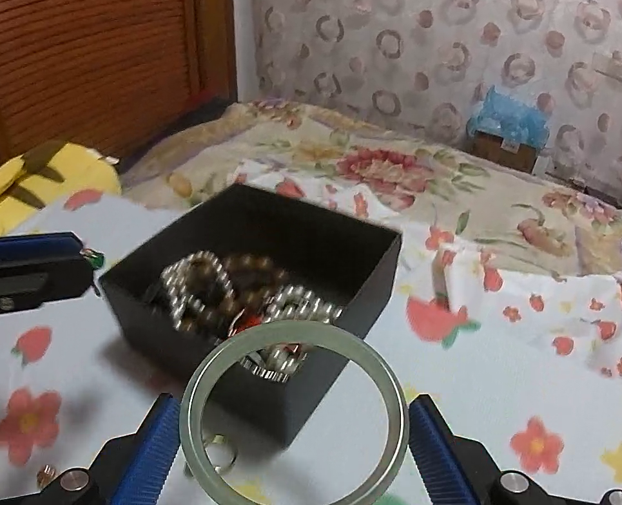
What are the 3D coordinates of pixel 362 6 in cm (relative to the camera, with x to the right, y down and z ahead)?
(26.5, -124.4, 170.3)

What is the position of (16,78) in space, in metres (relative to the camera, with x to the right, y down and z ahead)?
(-0.652, -0.423, 0.654)

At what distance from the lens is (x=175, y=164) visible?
0.956 metres

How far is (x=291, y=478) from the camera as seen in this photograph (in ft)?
0.556

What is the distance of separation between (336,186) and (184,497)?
2.839 ft

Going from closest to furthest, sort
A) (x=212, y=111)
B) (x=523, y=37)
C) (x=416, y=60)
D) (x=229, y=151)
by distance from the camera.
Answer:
(x=229, y=151), (x=212, y=111), (x=523, y=37), (x=416, y=60)

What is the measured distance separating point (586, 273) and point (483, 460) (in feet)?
2.975

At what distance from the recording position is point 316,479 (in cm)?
16.9

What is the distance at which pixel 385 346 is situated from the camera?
237 mm

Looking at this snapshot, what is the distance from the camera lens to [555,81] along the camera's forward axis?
4.858 feet

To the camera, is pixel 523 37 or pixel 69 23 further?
pixel 523 37

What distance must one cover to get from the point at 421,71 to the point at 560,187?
101.1 centimetres

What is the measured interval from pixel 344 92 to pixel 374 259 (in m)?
1.982

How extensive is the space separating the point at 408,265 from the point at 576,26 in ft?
5.231

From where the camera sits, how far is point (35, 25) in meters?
0.640

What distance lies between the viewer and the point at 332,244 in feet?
0.852

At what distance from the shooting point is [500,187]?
1.043m

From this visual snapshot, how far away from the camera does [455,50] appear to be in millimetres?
1643

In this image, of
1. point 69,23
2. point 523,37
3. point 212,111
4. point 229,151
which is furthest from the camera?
point 523,37

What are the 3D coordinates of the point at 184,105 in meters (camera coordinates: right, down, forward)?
(-0.411, -0.500, 1.215)

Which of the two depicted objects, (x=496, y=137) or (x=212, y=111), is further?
(x=496, y=137)

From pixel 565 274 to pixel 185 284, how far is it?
824mm

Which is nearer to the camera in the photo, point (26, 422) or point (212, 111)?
point (26, 422)
